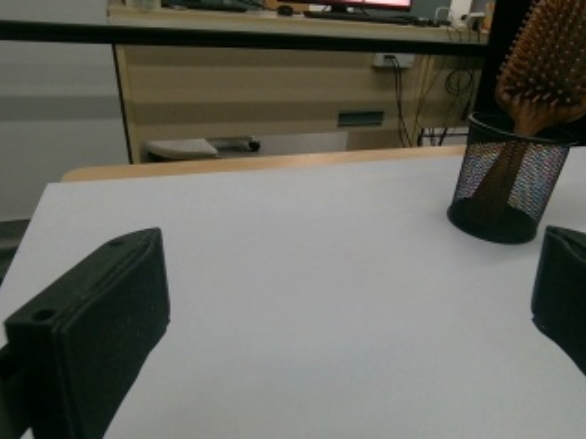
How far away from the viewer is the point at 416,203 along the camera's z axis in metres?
0.415

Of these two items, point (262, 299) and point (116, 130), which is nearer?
point (262, 299)

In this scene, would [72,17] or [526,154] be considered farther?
[72,17]

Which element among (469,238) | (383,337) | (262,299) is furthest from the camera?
(469,238)

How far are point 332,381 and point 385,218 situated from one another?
20.1cm

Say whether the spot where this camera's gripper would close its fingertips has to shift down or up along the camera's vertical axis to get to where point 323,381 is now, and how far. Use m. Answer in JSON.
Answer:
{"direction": "down", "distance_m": 0.080}

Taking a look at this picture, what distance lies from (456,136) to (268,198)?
168.1 centimetres

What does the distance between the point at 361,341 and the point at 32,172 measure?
139.6cm

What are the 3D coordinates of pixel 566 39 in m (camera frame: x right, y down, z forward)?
(0.233, -0.154, 0.328)

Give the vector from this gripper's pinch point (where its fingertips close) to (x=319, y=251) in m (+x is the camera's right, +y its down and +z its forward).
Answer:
(0.009, 0.019, 0.213)

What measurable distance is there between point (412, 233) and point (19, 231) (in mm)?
1449

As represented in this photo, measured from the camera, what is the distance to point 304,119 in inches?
62.57

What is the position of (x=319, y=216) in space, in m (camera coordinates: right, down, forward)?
(0.026, -0.003, 0.379)

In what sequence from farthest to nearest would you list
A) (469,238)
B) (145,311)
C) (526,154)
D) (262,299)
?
(469,238), (526,154), (262,299), (145,311)

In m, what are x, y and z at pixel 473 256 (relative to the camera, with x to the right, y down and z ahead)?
(0.153, 0.032, 0.330)

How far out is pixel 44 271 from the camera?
0.285 meters

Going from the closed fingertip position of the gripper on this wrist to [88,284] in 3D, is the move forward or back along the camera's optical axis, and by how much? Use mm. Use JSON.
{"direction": "back", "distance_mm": 44}

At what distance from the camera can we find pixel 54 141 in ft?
4.204

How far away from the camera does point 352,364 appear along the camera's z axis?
22.5 centimetres

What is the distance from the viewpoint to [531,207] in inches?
13.29

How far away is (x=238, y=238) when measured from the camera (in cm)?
33.7

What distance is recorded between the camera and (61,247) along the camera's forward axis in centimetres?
31.1

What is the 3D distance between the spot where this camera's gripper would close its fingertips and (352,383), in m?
0.131

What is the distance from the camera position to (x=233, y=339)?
237mm

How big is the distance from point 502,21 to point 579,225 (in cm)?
126.9

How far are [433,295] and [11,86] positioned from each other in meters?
1.358
